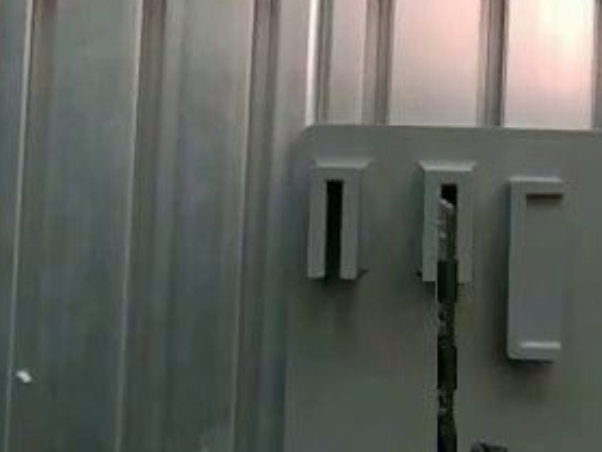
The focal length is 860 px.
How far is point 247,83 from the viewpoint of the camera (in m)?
0.30

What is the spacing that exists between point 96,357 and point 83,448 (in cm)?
3.2

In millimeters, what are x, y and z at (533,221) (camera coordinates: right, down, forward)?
(76, -1, 277)

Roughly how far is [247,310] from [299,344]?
2.2cm

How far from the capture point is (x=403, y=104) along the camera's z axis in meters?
0.29

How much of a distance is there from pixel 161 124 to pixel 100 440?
0.369 feet

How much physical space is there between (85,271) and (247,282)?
0.06 metres

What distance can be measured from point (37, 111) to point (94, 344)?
0.279 feet

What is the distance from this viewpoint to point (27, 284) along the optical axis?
31.6cm

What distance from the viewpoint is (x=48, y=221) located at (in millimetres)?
313

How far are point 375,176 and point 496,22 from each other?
70 mm

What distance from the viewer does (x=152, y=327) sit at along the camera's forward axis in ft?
1.02

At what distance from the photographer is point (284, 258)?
0.30m

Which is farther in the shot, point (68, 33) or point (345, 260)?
point (68, 33)

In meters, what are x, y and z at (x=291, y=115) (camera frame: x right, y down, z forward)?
(-0.003, -0.039, 0.300)

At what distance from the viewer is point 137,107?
1.008 feet

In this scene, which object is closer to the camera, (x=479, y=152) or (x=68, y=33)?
(x=479, y=152)

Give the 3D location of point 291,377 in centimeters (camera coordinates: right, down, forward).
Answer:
(-0.3, 5.1, 30.1)

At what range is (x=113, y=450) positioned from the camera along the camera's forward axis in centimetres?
31.6

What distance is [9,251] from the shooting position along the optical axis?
1.033 ft

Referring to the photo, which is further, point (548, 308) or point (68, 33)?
point (68, 33)
